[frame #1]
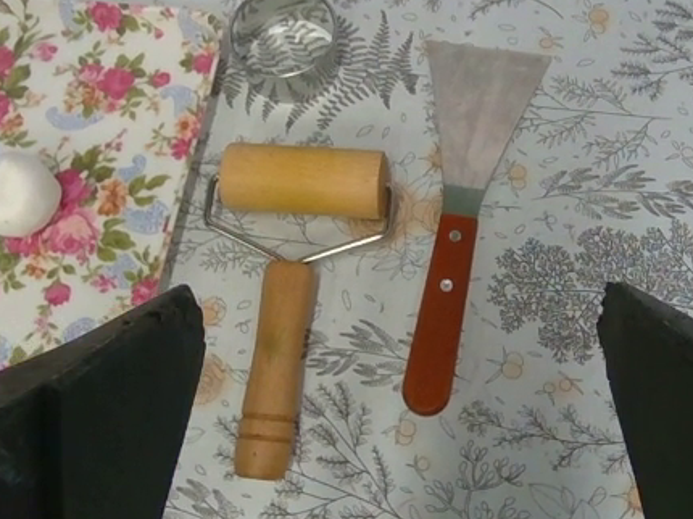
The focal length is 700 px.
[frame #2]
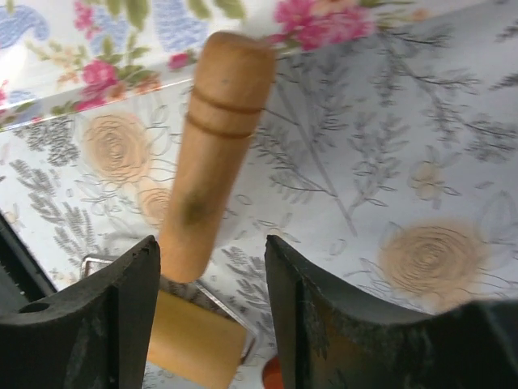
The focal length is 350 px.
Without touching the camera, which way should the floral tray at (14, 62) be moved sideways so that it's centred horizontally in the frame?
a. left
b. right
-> b
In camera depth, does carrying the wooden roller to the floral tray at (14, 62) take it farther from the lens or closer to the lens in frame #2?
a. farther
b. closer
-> a
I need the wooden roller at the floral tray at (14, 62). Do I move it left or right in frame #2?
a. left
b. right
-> a
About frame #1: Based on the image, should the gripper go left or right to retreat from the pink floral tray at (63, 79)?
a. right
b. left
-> a
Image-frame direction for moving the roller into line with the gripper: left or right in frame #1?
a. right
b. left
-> a
